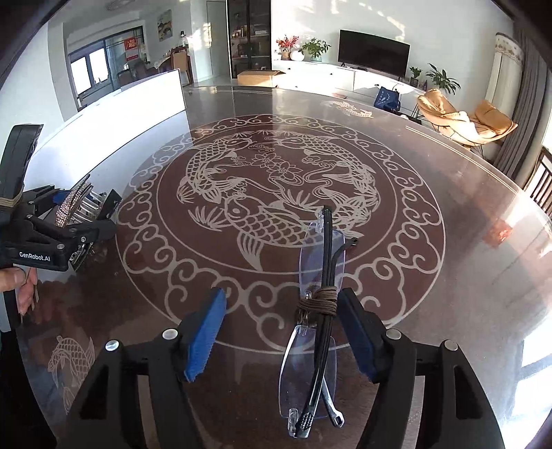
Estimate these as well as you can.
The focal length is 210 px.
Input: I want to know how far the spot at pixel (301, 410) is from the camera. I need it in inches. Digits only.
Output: 3.3
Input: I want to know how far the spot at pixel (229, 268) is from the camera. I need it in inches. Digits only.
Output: 5.5
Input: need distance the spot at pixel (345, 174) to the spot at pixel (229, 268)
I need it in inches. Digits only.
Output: 5.8
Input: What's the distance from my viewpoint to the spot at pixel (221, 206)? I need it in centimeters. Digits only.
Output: 17.6
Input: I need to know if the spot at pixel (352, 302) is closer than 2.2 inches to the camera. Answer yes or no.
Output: No
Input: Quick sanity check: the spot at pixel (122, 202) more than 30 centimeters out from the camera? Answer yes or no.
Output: No
